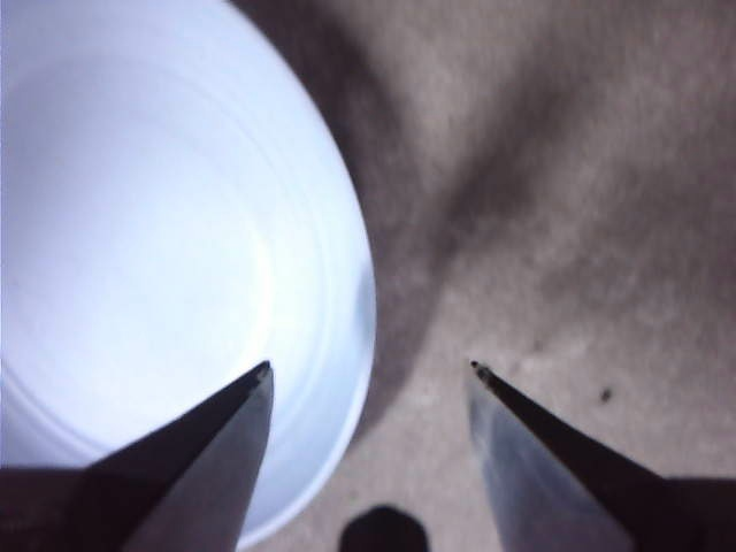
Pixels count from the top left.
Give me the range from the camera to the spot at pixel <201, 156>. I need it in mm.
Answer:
170 millimeters
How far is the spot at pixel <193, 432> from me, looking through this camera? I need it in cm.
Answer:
9.1 centimeters
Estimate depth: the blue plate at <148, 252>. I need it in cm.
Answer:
18.4 centimeters
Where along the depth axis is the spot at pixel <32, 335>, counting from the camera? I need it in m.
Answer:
0.206 meters
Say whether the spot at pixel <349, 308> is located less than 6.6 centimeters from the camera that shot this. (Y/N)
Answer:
N
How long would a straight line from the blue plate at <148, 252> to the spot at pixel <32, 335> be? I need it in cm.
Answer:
6.8 centimeters
